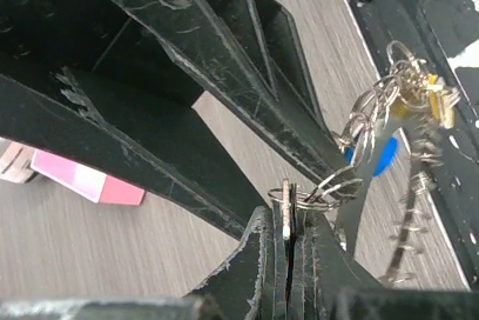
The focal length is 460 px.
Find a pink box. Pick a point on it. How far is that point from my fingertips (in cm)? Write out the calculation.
Where the fingertips would meet: pixel (292, 220), depth ≈ 14.9 cm
Pink box: pixel (92, 184), depth ≈ 58.6 cm
Forward = object depth − fingertip depth = 58.6 − 14.9 = 43.7 cm
Right of the fingertips ≈ -26.6 cm
Down from the fingertips ≈ 0.8 cm
Total distance = √(forward² + right² + down²) = √(43.7² + (-26.6)² + 0.8²) = 51.2 cm
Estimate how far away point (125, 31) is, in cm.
15.2
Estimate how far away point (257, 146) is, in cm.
54.1
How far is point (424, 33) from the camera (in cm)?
46.7
